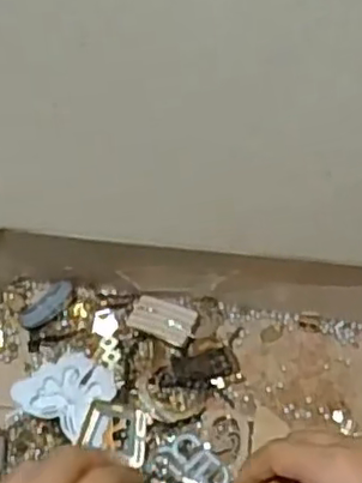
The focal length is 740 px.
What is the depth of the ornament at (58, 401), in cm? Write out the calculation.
Edge pixels: (83, 353), (29, 415)
Physical span ≈ 5.8 cm
Span in the image = √((83 - 29)² + (415 - 353)²) = 82 px
Depth = focal length × physical span / span in the image = 740 × 5.8 / 82 = 52.3 cm
